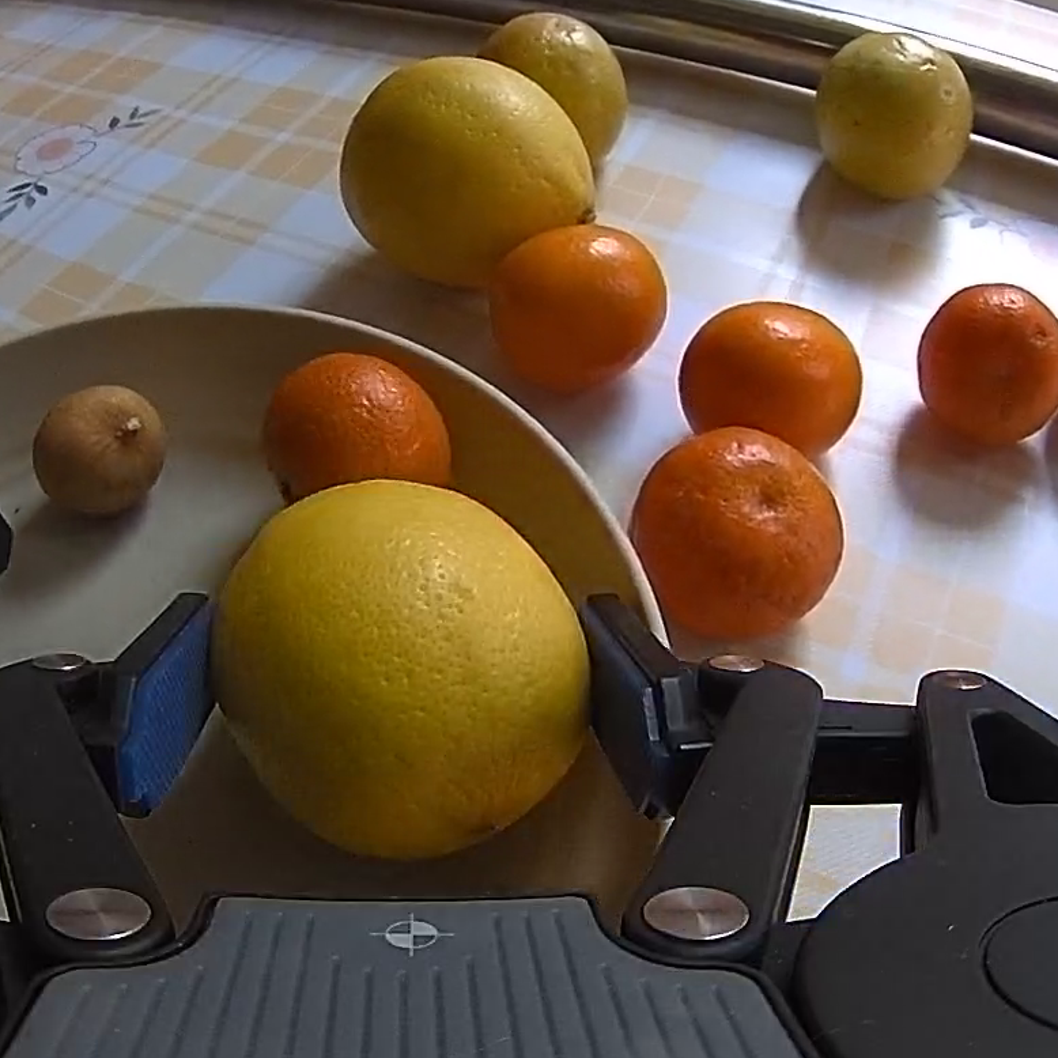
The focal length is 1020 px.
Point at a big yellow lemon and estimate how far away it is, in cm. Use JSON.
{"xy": [403, 667], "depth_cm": 11.1}
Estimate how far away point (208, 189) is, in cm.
30.7
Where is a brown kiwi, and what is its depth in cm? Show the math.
Pixel: (97, 452)
Edge pixels: (99, 385), (99, 518)
Size in the image = 518 - 385 = 133 px
Physical size ~ 2.8 cm
Depth = focal length * physical size / size in the image = 1020 * 2.8 / 133 = 21.5 cm
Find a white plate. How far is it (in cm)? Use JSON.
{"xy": [203, 347], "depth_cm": 22.2}
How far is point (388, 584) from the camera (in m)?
0.116
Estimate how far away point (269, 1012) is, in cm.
5.0
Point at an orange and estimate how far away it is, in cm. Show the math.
Pixel: (355, 422)
Edge pixels: (262, 431), (441, 414)
Size in the image = sqrt((441 - 262)**2 + (431 - 414)**2) = 180 px
Physical size ~ 3.4 cm
Depth = focal length * physical size / size in the image = 1020 * 3.4 / 180 = 19.3 cm
